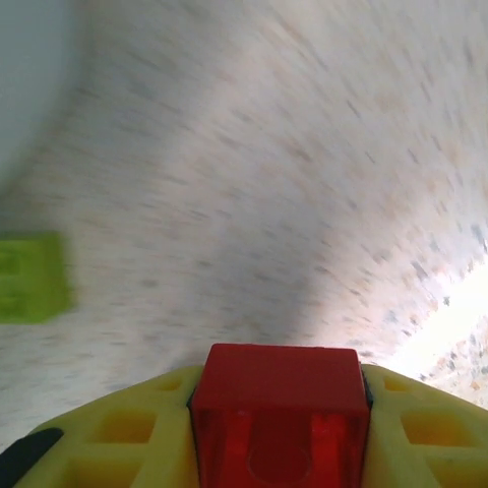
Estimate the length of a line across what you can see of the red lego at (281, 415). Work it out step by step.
Physical span ≈ 3.1 cm
Edges: (191, 415), (369, 415)
Span in pixels = 369 - 191 = 178 px
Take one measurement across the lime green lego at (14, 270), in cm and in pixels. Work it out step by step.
Physical span ≈ 3.2 cm
Edges: (10, 235), (22, 323)
Span in pixels = √((22 - 10)² + (323 - 235)²) = 89 px
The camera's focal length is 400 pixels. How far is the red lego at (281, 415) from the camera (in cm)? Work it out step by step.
Depth = focal length × physical span / span in pixels = 400 × 3.1 / 178 = 7.0 cm
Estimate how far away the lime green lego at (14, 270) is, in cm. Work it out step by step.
Depth = focal length × physical span / span in pixels = 400 × 3.2 / 89 = 14.4 cm
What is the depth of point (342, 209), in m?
0.137
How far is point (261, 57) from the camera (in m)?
0.130
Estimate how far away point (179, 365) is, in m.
0.160
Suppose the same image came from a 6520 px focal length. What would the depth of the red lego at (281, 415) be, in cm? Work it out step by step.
Depth = focal length × physical span / span in pixels = 6520 × 3.1 / 178 = 113.6 cm
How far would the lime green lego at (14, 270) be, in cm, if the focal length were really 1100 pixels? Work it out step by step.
Depth = focal length × physical span / span in pixels = 1100 × 3.2 / 89 = 39.6 cm
